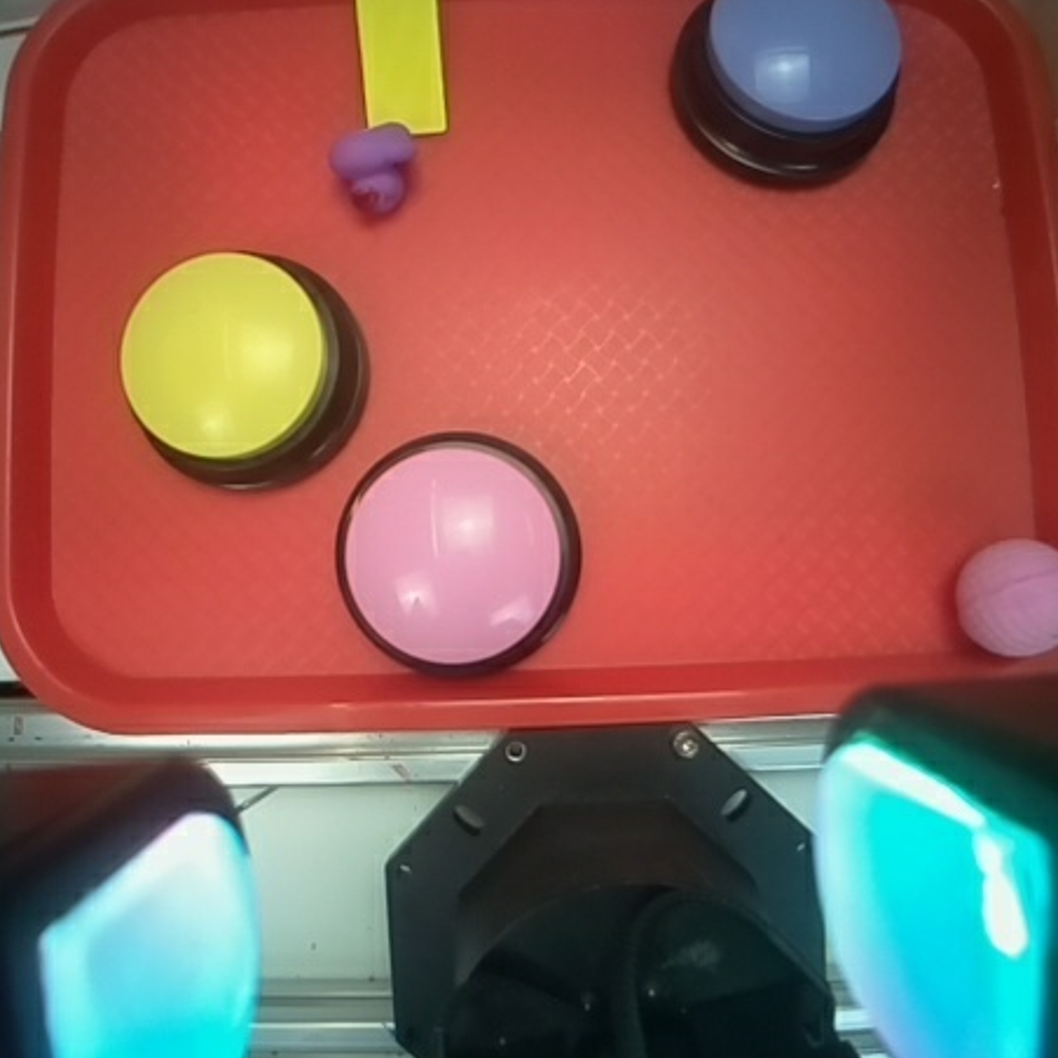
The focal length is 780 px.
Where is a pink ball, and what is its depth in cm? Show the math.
Pixel: (1019, 598)
Endpoints: (1018, 539), (1018, 658)
Span in pixels = 658 - 539 = 119 px
Actual span ≈ 4.4 cm
Distance = focal length × actual span / span in pixels = 780 × 4.4 / 119 = 28.8 cm
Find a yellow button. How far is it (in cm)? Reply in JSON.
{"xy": [230, 359], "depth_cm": 27.5}
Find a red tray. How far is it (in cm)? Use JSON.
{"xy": [537, 282], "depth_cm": 31.1}
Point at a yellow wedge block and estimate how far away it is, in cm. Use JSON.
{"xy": [396, 38], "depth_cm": 31.2}
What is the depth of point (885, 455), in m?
0.307
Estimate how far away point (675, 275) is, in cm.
31.1
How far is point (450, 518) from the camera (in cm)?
26.6
